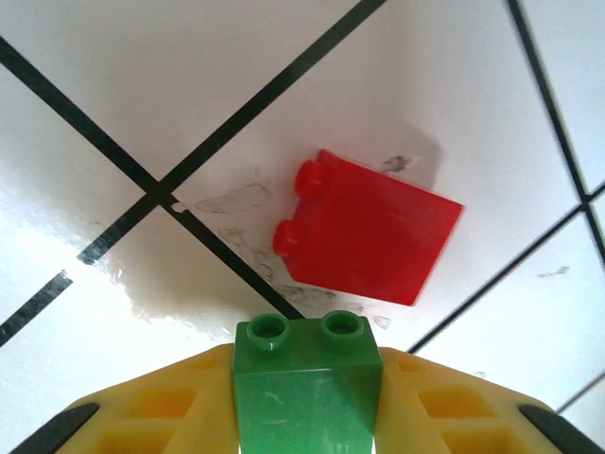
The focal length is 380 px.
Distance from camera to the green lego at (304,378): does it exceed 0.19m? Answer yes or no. No.
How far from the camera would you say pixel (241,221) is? 0.098m.
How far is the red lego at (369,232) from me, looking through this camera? 0.092m.
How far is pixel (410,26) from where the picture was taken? 0.091m.
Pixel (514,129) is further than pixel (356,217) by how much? 0.021m.
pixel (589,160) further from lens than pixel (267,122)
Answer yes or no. Yes.
